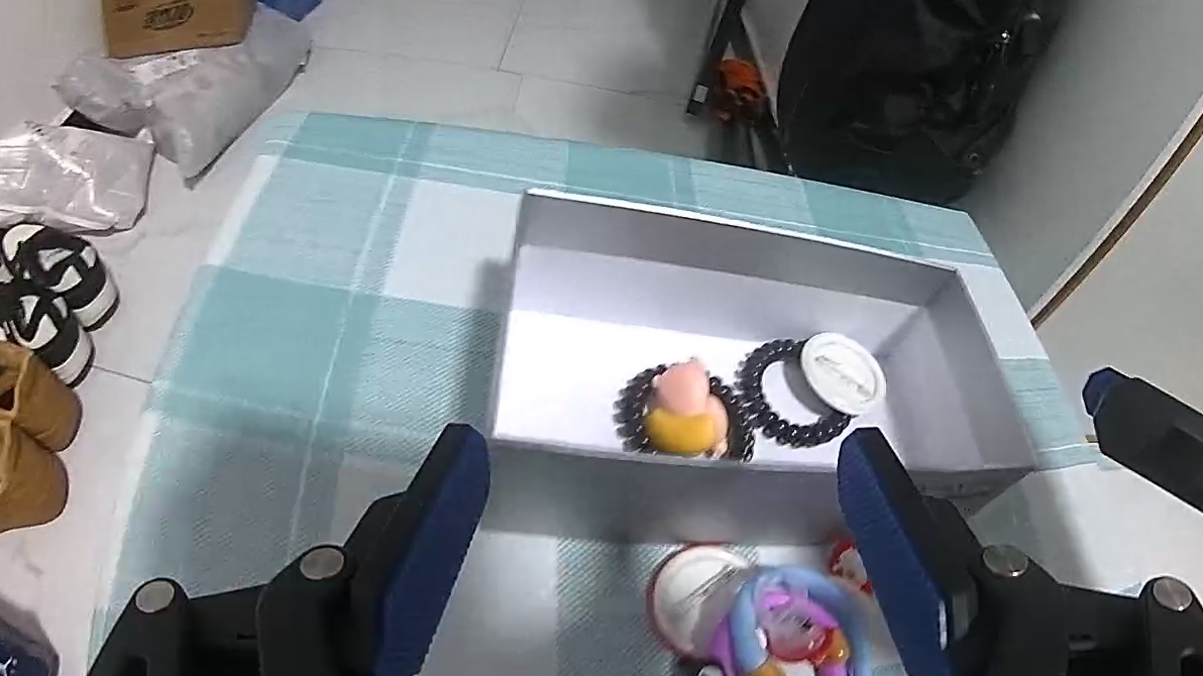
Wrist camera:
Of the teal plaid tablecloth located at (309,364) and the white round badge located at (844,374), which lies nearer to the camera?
teal plaid tablecloth
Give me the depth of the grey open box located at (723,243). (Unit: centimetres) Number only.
23.0
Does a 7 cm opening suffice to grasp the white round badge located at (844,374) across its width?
Yes.
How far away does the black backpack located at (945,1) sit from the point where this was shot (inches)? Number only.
17.1
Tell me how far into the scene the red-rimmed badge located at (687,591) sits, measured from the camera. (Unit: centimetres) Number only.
18.7
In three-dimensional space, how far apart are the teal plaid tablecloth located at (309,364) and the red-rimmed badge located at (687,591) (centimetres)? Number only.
15.7
